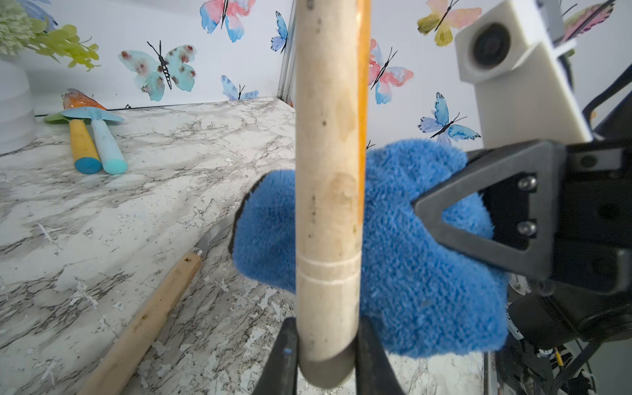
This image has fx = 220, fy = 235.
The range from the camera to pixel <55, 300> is 19.8 cm.
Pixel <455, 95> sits 52.7 cm from the camera.
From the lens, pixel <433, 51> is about 52.3 cm away.
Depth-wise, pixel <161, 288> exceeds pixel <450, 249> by 12.2 cm.
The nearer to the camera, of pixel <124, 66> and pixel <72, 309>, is pixel <72, 309>.
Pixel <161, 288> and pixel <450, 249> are 24.7 cm apart.
